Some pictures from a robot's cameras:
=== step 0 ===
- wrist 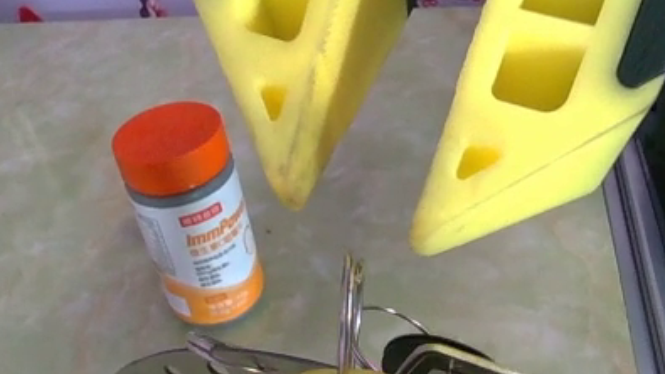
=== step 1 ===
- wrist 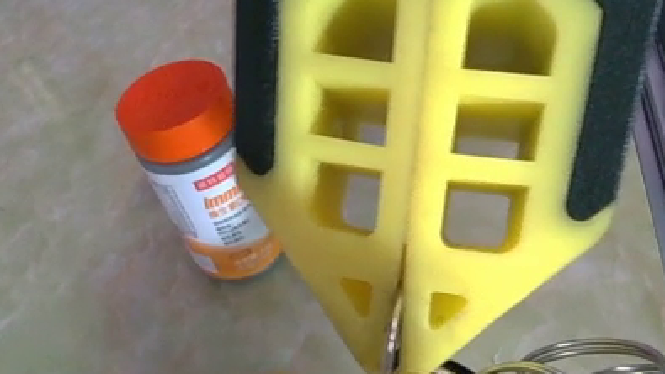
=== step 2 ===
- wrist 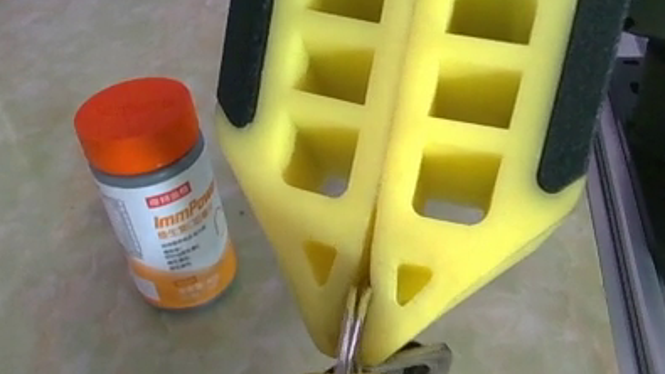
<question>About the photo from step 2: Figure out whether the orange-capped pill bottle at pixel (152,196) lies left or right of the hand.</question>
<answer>left</answer>
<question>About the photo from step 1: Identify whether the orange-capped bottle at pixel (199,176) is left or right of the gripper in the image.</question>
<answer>left</answer>
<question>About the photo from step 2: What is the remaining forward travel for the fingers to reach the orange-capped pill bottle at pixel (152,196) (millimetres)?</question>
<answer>171 millimetres</answer>
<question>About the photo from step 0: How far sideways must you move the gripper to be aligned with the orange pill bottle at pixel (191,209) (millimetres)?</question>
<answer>69 millimetres to the left</answer>
